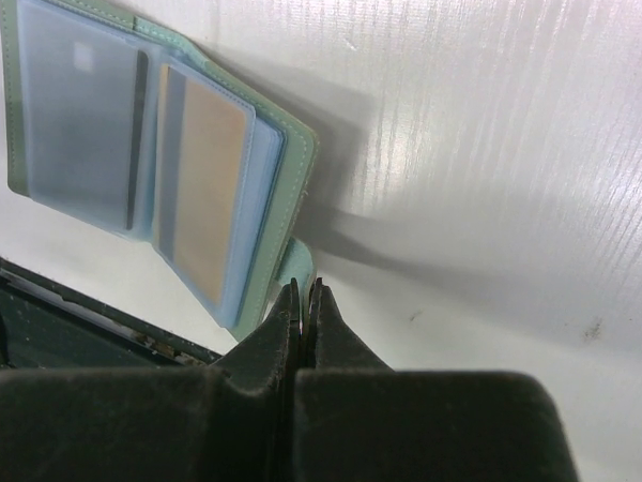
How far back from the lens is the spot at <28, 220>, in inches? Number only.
10.6
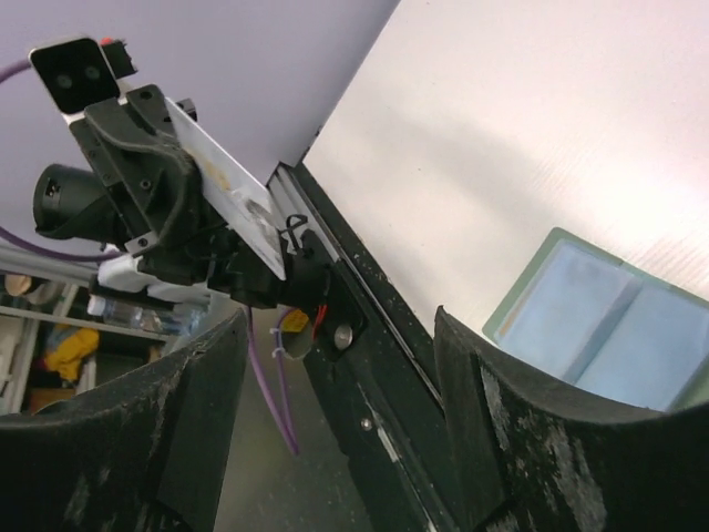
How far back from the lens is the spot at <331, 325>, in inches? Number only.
20.3
